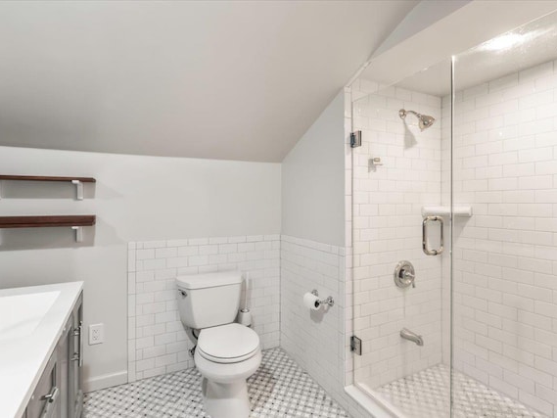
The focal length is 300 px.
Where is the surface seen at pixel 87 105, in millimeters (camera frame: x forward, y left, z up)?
(1625, 1078, 584)

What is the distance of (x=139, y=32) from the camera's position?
1335mm

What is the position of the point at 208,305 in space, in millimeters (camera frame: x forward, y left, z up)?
(2025, 489, -666)

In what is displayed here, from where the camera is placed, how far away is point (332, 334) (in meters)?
1.94

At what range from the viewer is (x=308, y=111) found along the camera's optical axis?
2026 mm

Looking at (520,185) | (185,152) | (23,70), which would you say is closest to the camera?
(23,70)

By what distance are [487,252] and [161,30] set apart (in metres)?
2.21

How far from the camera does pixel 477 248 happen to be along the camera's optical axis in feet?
6.35

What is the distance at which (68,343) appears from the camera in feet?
4.18

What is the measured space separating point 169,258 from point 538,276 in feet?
7.50

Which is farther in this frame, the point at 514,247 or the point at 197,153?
the point at 197,153

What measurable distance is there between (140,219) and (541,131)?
2.49m

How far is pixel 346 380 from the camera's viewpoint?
1.84m

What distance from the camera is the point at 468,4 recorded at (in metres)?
1.22

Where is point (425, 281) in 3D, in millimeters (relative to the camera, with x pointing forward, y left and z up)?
(2017, -963, -478)

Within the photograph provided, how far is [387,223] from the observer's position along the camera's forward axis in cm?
197

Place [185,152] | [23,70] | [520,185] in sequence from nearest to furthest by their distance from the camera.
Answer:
[23,70], [520,185], [185,152]

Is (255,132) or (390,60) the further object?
(255,132)

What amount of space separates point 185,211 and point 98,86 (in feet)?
3.24

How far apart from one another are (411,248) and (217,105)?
5.10ft

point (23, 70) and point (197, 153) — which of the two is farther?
point (197, 153)

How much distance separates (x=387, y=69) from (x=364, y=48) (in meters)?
0.23

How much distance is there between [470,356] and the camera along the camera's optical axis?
6.50 feet
